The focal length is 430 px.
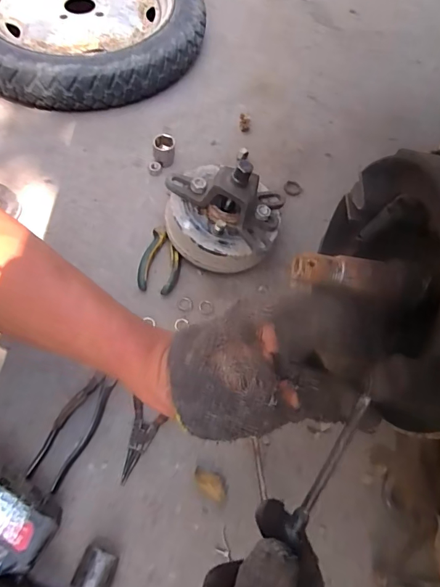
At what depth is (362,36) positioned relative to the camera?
38.72 inches

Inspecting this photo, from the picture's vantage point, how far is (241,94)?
32.81 inches

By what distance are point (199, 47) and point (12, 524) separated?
0.824m

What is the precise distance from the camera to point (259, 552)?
259 millimetres

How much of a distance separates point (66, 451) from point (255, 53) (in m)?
0.848

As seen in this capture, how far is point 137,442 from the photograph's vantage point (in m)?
0.526

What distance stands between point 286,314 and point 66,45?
0.761 m

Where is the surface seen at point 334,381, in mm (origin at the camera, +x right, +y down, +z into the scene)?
(68, 52, 269)

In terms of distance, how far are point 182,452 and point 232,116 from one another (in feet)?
1.951

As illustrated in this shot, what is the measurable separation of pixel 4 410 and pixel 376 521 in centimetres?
46.2

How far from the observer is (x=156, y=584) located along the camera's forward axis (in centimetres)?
47.9

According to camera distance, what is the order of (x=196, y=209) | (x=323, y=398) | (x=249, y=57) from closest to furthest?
(x=323, y=398) < (x=196, y=209) < (x=249, y=57)

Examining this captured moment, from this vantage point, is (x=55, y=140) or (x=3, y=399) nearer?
(x=3, y=399)

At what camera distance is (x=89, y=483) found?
0.511 m

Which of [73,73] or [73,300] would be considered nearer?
[73,300]

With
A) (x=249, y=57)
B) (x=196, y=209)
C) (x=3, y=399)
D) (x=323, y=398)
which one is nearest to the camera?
(x=323, y=398)

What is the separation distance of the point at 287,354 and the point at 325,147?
62.7cm

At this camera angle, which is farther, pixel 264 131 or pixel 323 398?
pixel 264 131

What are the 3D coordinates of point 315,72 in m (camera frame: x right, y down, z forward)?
(0.207, -0.485, 0.915)

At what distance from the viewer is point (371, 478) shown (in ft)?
1.809

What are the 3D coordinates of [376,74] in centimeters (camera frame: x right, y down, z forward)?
(33.9, -47.7, 92.0)

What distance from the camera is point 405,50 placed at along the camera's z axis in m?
0.976

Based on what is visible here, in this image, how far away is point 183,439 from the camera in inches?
21.14
